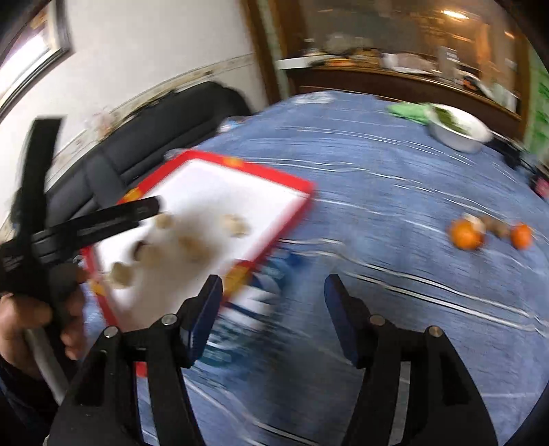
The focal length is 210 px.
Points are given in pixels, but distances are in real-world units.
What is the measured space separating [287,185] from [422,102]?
69.4cm

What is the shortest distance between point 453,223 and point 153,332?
251mm

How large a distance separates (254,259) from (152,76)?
1360 mm

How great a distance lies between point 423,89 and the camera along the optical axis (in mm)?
474

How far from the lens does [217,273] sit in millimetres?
193

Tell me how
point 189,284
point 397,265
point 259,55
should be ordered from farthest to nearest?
point 259,55, point 189,284, point 397,265

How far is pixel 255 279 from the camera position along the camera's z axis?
0.186m

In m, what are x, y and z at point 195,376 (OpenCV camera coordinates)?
(-0.061, 0.120, 0.130)

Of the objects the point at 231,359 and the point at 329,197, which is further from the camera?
the point at 329,197

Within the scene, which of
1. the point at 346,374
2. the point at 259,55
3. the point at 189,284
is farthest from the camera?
the point at 259,55

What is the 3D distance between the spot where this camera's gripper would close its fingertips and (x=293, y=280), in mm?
47

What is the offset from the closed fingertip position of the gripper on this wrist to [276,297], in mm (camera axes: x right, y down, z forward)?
(2, 22, 38)

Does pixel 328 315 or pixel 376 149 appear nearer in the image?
pixel 328 315

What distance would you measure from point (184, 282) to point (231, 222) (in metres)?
0.077

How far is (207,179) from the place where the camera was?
307 millimetres

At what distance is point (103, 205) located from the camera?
31.74 inches

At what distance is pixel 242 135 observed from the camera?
42.1cm

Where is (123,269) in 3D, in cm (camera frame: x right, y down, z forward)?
(-17.1, 5.0, 19.7)

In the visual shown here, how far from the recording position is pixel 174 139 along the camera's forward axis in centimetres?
97.5

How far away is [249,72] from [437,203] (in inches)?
61.70

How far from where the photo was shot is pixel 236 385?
0.394ft

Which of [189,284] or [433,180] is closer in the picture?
[189,284]

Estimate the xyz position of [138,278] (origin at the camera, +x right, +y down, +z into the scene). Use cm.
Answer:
(-15.4, 6.0, 20.4)

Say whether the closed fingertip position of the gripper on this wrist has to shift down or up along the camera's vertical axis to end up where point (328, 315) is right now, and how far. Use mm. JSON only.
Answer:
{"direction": "down", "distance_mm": 31}

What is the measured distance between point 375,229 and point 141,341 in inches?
8.06

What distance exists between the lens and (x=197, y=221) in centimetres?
24.8

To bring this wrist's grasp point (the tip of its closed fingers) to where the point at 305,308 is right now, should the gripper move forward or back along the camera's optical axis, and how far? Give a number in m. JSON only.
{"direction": "forward", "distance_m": 0.023}
